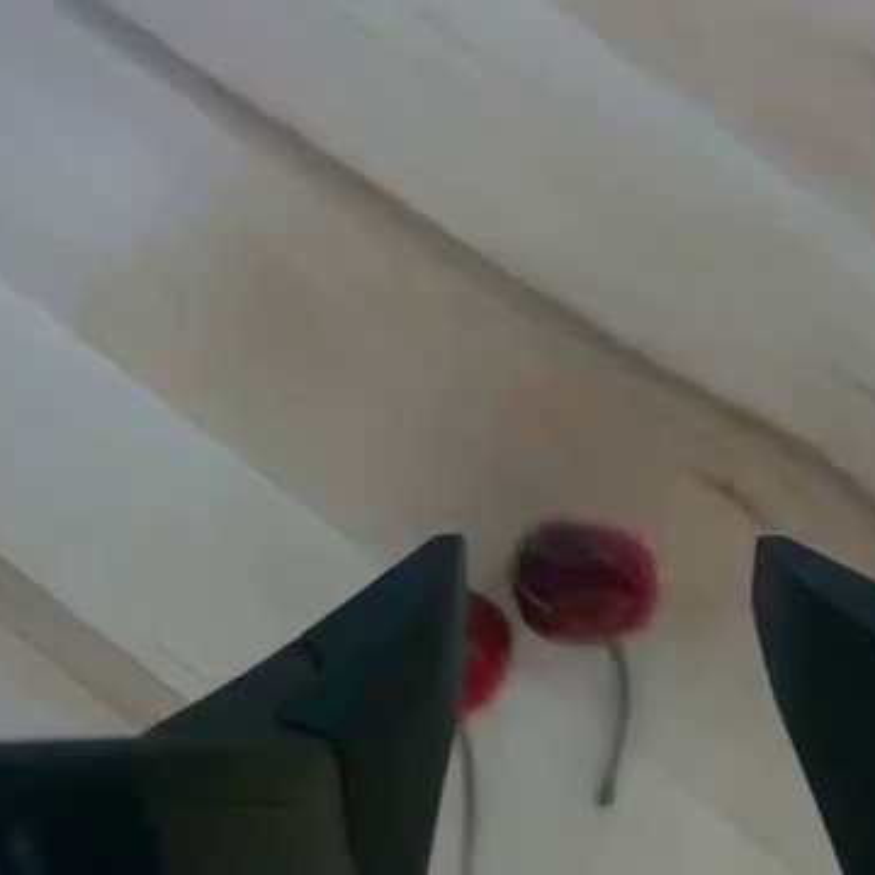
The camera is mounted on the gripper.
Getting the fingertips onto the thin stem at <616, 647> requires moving 0.001 m left, 0.023 m down and 0.013 m forward.
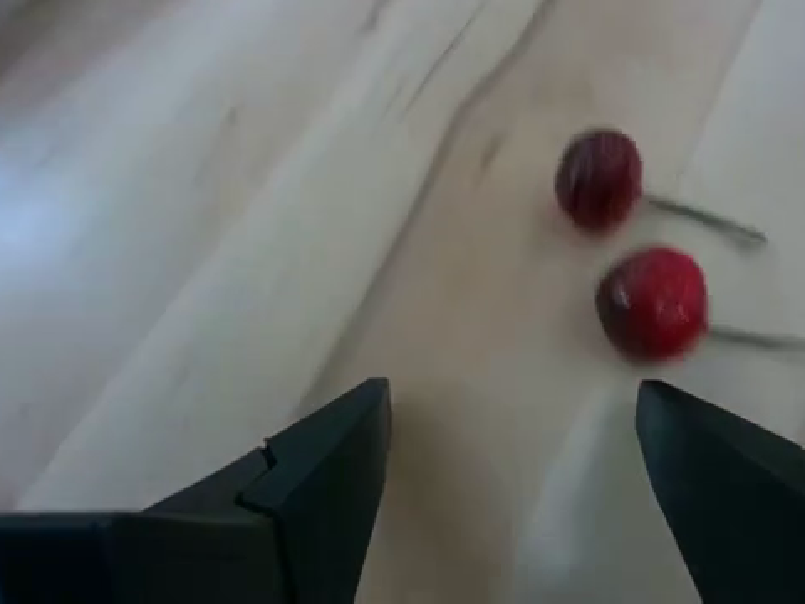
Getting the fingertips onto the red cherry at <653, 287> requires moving 0.026 m right, 0.023 m up and 0.004 m forward.
